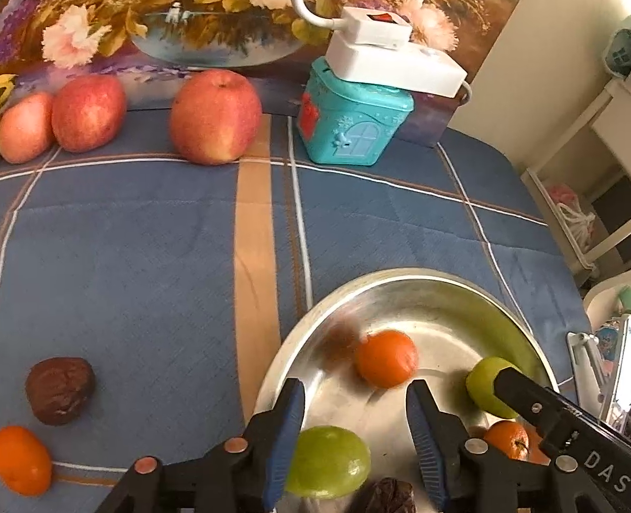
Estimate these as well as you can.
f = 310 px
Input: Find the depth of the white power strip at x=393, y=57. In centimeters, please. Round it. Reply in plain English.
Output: As far as I can tell, the white power strip at x=393, y=57 is 20 cm from the camera.
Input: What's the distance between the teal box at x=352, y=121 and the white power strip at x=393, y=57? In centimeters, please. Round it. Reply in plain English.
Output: In the real scene, the teal box at x=352, y=121 and the white power strip at x=393, y=57 are separated by 6 cm, point to point.
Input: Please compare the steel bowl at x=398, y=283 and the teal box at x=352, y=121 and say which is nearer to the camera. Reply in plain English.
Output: Measured from the camera, the closer of the steel bowl at x=398, y=283 and the teal box at x=352, y=121 is the steel bowl.
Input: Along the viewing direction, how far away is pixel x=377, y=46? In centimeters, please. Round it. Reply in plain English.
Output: Pixel x=377, y=46 lies at roughly 19 cm from the camera.
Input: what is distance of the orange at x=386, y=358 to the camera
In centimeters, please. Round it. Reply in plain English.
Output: The estimated depth of the orange at x=386, y=358 from the camera is 16 cm.
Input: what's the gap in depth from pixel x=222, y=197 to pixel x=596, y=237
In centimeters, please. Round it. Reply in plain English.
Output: The additional distance from the camera to pixel x=596, y=237, beyond pixel x=222, y=197, is 17 cm.
